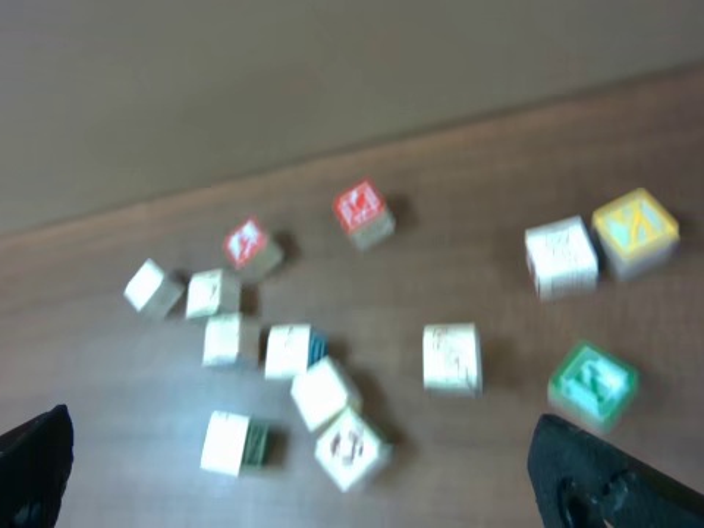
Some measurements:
Which way must the camera pan, left or right, for the green-faced cube seen at (593,383) to arrive at the middle of the frame?
right
Sweeping your gaze from the left side of the picture, which of the football cube seen at (297,345) or the green-faced cube seen at (593,383) would you notice later?
the green-faced cube
